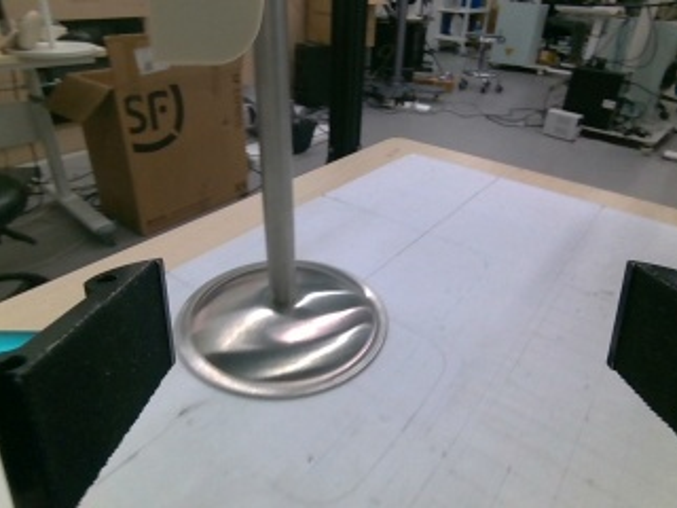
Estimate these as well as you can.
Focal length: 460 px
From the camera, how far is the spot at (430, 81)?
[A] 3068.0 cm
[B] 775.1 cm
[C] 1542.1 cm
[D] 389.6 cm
D
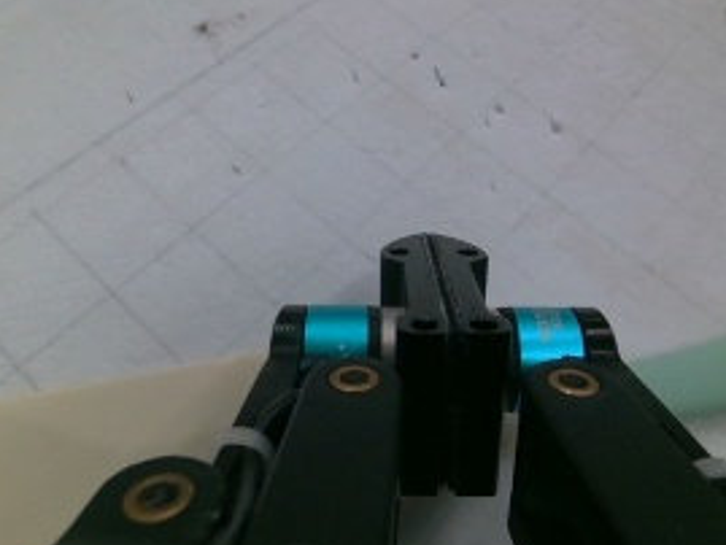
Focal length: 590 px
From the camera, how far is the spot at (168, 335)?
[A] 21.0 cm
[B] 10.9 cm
B
